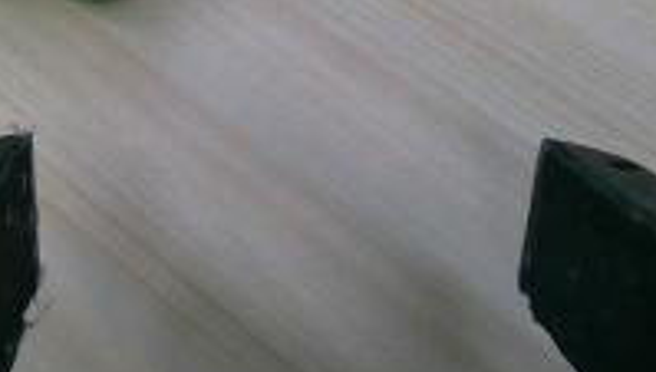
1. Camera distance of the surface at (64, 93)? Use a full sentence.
Seen from the camera, the surface at (64, 93) lies at a depth of 132 mm.
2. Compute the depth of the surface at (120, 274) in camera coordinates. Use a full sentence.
The surface at (120, 274) lies at roughly 124 mm from the camera.
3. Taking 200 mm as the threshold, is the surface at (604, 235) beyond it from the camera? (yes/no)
no
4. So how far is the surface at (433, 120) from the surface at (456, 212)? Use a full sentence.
Going straight from the surface at (433, 120) to the surface at (456, 212) covers 18 mm.
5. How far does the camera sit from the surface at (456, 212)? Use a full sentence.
Measured from the camera, the surface at (456, 212) is 134 mm away.
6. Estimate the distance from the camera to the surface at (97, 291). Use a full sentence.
The z-distance from the camera to the surface at (97, 291) is 123 mm.
